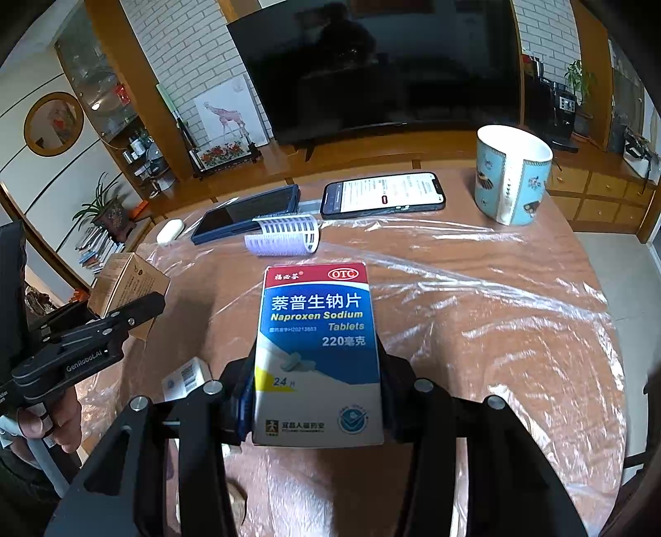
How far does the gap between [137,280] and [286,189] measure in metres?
0.231

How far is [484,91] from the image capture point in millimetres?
716

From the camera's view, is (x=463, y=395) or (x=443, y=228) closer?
(x=463, y=395)

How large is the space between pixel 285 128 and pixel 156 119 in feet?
3.238

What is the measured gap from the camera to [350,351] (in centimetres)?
8.9

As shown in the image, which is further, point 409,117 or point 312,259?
point 409,117

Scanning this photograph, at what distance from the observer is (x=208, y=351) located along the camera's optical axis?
0.741 ft

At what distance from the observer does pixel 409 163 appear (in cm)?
95.8

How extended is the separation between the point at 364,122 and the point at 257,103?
756mm

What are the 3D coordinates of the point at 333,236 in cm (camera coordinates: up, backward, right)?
(4.5, -26.9, 1.6)

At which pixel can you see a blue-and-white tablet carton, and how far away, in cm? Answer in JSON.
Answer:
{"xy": [317, 355], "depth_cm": 8.8}

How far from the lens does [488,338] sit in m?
0.157

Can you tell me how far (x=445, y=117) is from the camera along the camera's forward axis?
0.892 metres

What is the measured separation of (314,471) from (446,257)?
0.674 ft

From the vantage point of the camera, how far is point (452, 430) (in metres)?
0.053

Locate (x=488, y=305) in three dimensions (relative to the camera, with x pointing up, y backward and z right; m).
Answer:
(-0.022, -0.171, 0.137)

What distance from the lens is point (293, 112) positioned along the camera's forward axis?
3.279 feet
